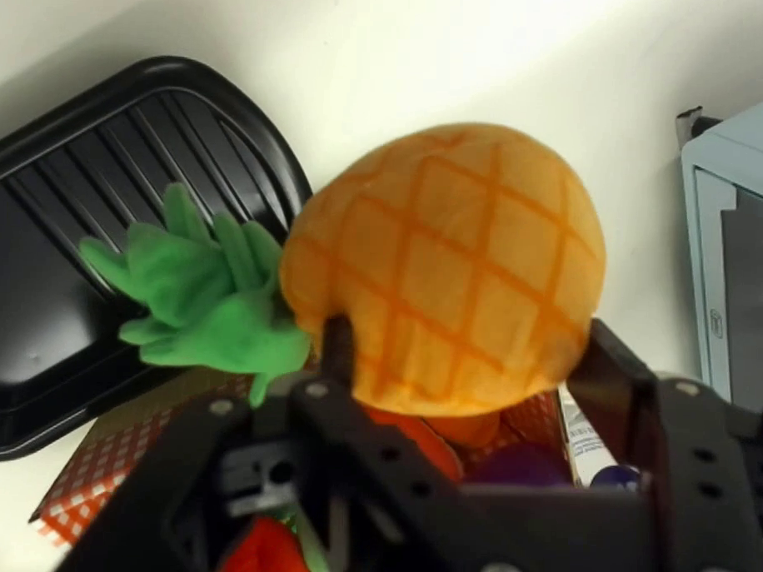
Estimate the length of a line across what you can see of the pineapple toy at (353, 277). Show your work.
Physical span ≈ 6.4 cm
Edges: (324, 188), (399, 413)
Span in the image = √((399 − 324)² + (413 − 188)²) = 237 px
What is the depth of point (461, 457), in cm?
40.3
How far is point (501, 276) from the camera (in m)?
0.146
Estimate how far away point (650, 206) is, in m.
0.424
